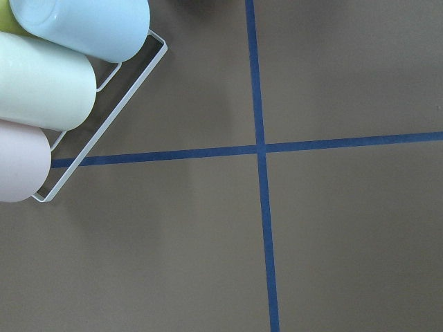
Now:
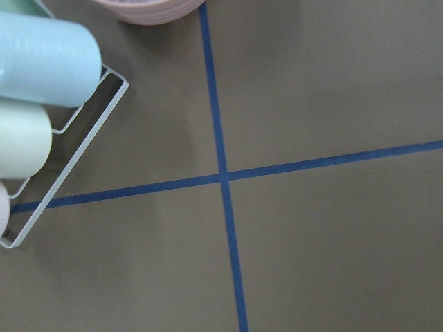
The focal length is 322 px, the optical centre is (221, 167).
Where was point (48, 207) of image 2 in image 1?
[80, 165]
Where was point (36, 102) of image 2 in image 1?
[81, 52]
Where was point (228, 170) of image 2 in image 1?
[266, 142]
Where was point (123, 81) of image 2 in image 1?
[162, 43]
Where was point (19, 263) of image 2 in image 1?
[49, 218]
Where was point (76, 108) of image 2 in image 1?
[115, 66]
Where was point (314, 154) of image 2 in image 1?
[354, 132]
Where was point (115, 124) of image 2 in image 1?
[153, 87]
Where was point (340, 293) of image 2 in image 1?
[368, 274]
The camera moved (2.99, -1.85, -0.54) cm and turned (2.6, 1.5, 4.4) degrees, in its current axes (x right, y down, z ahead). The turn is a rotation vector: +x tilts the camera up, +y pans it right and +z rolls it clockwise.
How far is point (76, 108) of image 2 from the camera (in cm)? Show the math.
In image 1: (115, 66)
Lens distortion: small
With the camera's turn undone = (115, 66) rotated by (-2.6, -1.5, -4.4) degrees = (100, 90)
Parallax in x = 100 - 76 = 24 px
Pixels from centre = 100 - 221 = -121 px
Depth = (focal length * move right - pixels from centre * move ahead) / parallax = (322 * 2.99 - (-121) * (-0.54)) / 24 = (962.78 - 65.34) / 24 = 897.44 / 24 = 37.4 cm
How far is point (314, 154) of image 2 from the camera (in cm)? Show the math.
In image 1: (354, 132)
Lens distortion: small
With the camera's turn undone = (354, 132) rotated by (-2.6, -1.5, -4.4) degrees = (341, 137)
Parallax in x = 341 - 314 = 27 px
Pixels from centre = 341 - 221 = 120 px
Depth = (focal length * move right - pixels from centre * move ahead) / parallax = (322 * 2.99 - 120 * (-0.54)) / 27 = (962.78 - (-64.8)) / 27 = 1027.58 / 27 = 38.1 cm
